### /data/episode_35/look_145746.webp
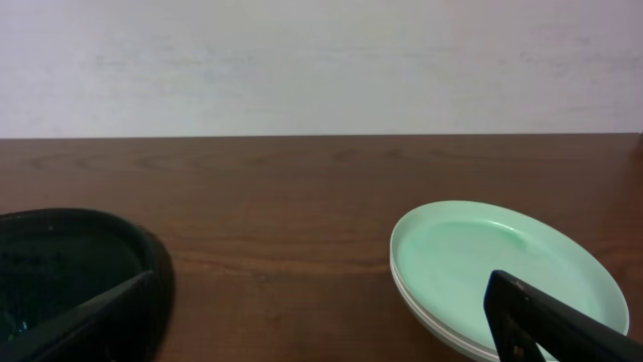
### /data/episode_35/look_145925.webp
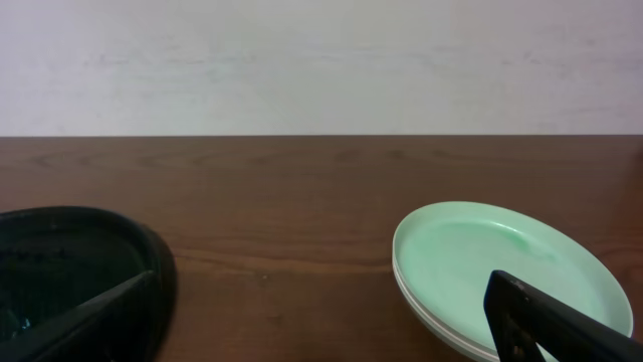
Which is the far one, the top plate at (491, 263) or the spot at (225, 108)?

the spot at (225, 108)

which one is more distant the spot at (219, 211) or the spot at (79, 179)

the spot at (79, 179)

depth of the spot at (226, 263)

about 34.1 centimetres

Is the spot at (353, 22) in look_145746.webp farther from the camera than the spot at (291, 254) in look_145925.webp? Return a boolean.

true

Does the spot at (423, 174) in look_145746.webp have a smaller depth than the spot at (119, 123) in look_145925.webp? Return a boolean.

true

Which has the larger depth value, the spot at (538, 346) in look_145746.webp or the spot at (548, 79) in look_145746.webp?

the spot at (548, 79) in look_145746.webp

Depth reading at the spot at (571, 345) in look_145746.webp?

about 6.4 centimetres

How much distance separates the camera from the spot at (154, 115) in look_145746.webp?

about 61.9 centimetres

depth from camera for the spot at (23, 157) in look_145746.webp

about 57.7 centimetres

